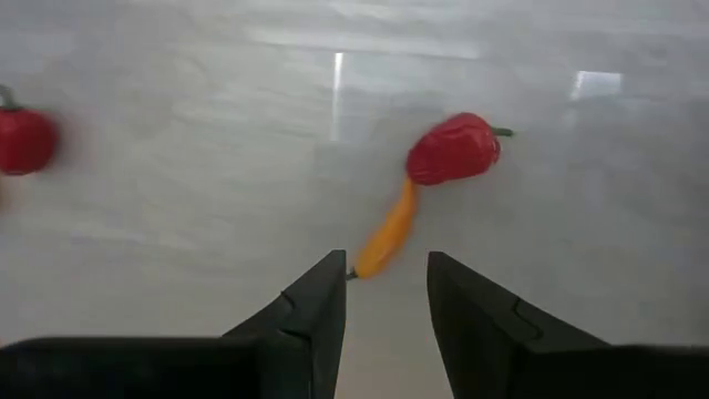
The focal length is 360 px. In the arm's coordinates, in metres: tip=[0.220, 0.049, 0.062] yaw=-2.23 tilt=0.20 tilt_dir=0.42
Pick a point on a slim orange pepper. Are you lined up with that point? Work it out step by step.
Slim orange pepper: pixel (387, 239)
Where the gripper would land: (401, 203)
Error right in the picture ≈ -0.007 m
Error up in the picture ≈ -0.018 m
Picture right, in the arm's axes = (cos(yaw), sin(yaw)) = (cos(-2.23), sin(-2.23)) = (-0.612, -0.790)
Picture up, in the arm's axes = (-sin(yaw), cos(yaw)) = (0.790, -0.612)
Move = error right · picture right + error up · picture up = -0.007 · (-0.612, -0.790) + (-0.018) · (0.790, -0.612) = (-0.010, 0.017) m
Target = tip + move = (0.220, 0.049) + (-0.010, 0.017) = (0.210, 0.066) m
Length of the move = √((-0.010)² + 0.017²) = 0.01972 m
Lined up (within 0.02 m)? 0.01972 < 0.02, so yes
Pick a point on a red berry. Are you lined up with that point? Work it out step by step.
Red berry: pixel (453, 149)
Where the gripper would land: (401, 203)
Error right in the picture ≈ 0.021 m
Error up in the picture ≈ 0.028 m
Picture right, in the arm's axes = (cos(yaw), sin(yaw)) = (cos(-2.23), sin(-2.23)) = (-0.612, -0.790)
Picture up, in the arm's axes = (-sin(yaw), cos(yaw)) = (0.790, -0.612)
Move = error right · picture right + error up · picture up = 0.021 · (-0.612, -0.790) + 0.028 · (0.790, -0.612) = (0.009, -0.034) m
Target = tip + move = (0.220, 0.049) + (0.009, -0.034) = (0.229, 0.015) m
Length of the move = √(0.009² + (-0.034)²) = 0.035 m
Lined up (within 0.02 m)? 0.035 ≥ 0.02, so no
